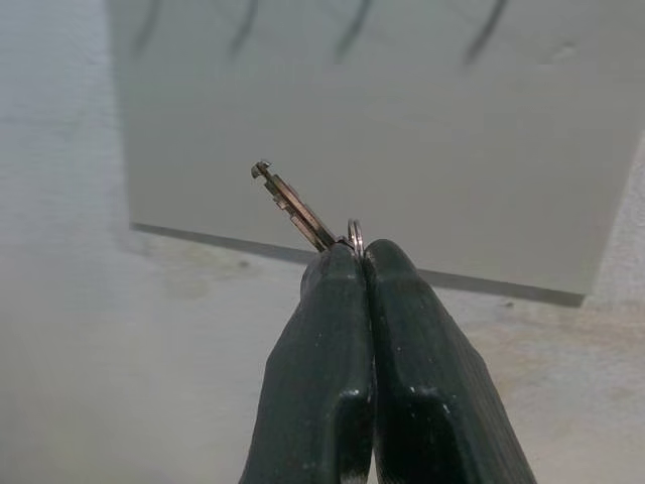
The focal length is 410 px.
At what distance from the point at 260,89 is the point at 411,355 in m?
0.210

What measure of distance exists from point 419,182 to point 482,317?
0.296 ft

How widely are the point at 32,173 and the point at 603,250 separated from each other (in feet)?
1.283

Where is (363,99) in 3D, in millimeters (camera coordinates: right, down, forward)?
(22, -74, 221)

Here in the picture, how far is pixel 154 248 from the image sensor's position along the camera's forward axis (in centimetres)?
30.6

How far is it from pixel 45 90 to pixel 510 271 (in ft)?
1.082

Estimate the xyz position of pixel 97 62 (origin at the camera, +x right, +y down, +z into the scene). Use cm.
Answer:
(-14.7, -11.3, 26.7)

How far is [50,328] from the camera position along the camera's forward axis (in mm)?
377

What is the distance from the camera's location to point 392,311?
2.69 inches

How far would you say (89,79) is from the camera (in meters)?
0.273

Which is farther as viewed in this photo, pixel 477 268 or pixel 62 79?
pixel 62 79

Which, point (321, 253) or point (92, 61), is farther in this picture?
point (92, 61)

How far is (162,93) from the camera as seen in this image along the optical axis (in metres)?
0.258

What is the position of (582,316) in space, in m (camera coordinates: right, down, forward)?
(0.144, 0.045, 0.227)

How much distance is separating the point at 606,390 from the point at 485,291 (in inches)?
3.57

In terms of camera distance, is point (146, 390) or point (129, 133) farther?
point (146, 390)

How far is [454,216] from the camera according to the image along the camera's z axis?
22.7 cm

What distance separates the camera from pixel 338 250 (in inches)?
3.48

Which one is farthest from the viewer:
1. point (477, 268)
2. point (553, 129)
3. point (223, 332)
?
point (223, 332)

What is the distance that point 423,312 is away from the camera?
0.068 metres

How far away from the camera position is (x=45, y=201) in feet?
1.066

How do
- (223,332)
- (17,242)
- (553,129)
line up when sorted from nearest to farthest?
(553,129), (223,332), (17,242)

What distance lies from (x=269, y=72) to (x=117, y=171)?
13.9 centimetres
